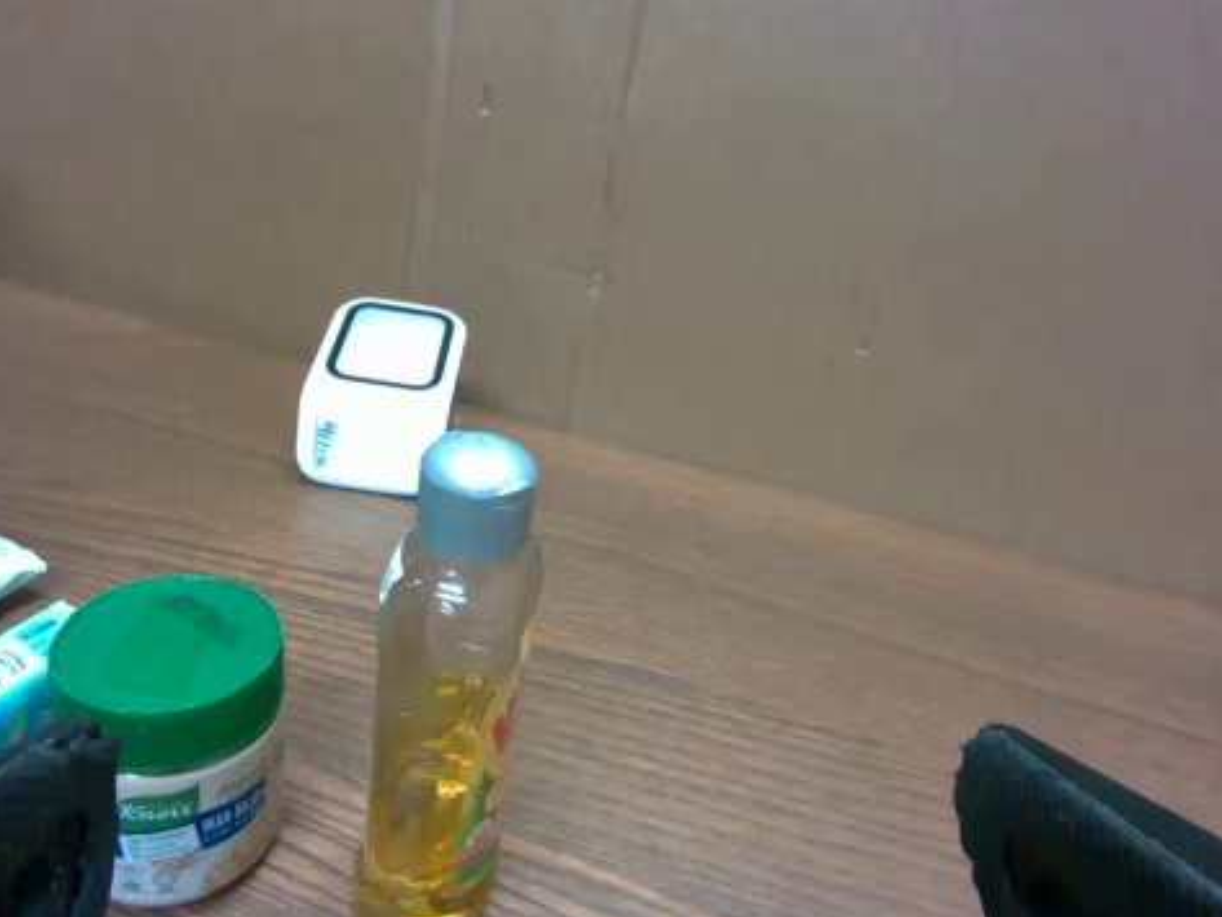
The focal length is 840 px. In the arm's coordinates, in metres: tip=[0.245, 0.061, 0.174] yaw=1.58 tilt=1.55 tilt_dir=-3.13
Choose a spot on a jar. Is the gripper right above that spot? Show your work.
Jar: at (166, 654)
Spot straight below the gripper: below the image
Offset right in the image: about -0.102 m
Offset up in the image: about 0.126 m
Image right, in the arm's axes = (cos(yaw), sin(yaw)) = (cos(1.58), sin(1.58)) = (-0.009, 1.000)
Image up, in the arm's axes = (-sin(yaw), cos(yaw)) = (-1.000, -0.009)
Move = offset right * image right + offset up * image up = -0.102 * (-0.009, 1.000) + 0.126 * (-1.000, -0.009) = (-0.125, -0.103) m
Goal = tip + move = (0.245, 0.061) + (-0.125, -0.103) = (0.120, -0.042) m
Length of the move = sqrt((-0.125)^2 + (-0.103)^2) = 0.162 m
Lined up (within 0.02 m)? 0.162 >= 0.02, so no
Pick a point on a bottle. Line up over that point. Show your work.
Bottle: at (466, 566)
Spot straight below the gripper: below the image
Offset right in the image: about -0.017 m
Offset up in the image: about 0.112 m
Image right, in the arm's axes = (cos(yaw), sin(yaw)) = (cos(1.58), sin(1.58)) = (-0.009, 1.000)
Image up, in the arm's axes = (-sin(yaw), cos(yaw)) = (-1.000, -0.009)
Move = offset right * image right + offset up * image up = -0.017 * (-0.009, 1.000) + 0.112 * (-1.000, -0.009) = (-0.112, -0.018) m
Goal = tip + move = (0.245, 0.061) + (-0.112, -0.018) = (0.133, 0.043) m
Length of the move = sqrt((-0.112)^2 + (-0.018)^2) = 0.113 m
Lined up before moving (within 0.02 m)? 0.113 >= 0.02, so no
